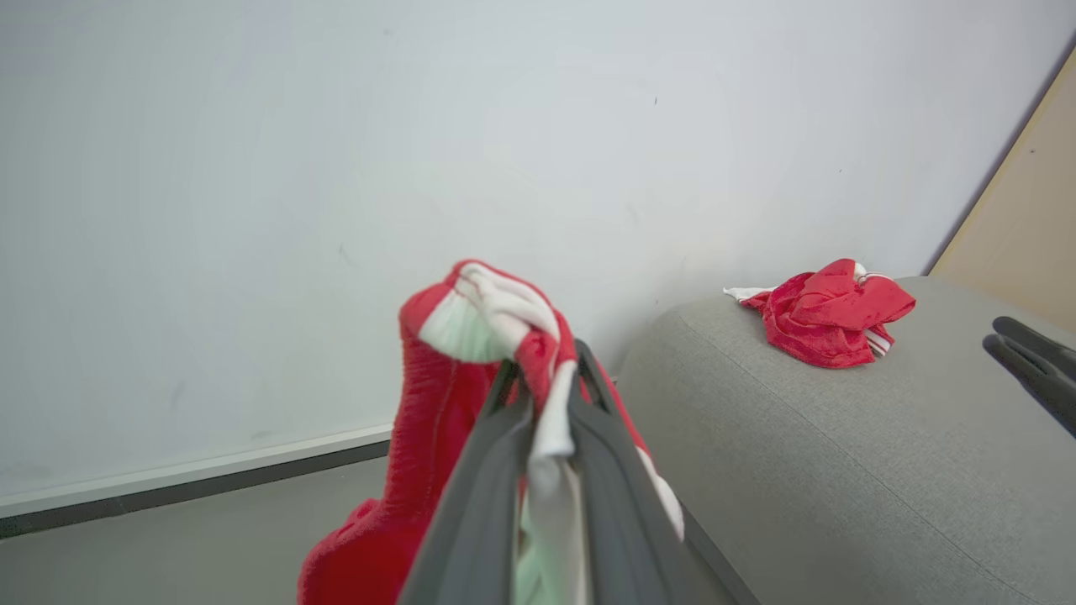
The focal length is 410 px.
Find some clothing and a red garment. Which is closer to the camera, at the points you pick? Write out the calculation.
Clothing: pixel (480, 320), depth ≈ 9.1 cm
Red garment: pixel (830, 305), depth ≈ 52.0 cm
Depths: 9.1 < 52.0
Closer: clothing
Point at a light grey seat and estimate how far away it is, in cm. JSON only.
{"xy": [872, 480], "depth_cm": 41.5}
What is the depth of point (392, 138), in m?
0.452
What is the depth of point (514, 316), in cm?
8.9
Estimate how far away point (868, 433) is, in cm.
44.5
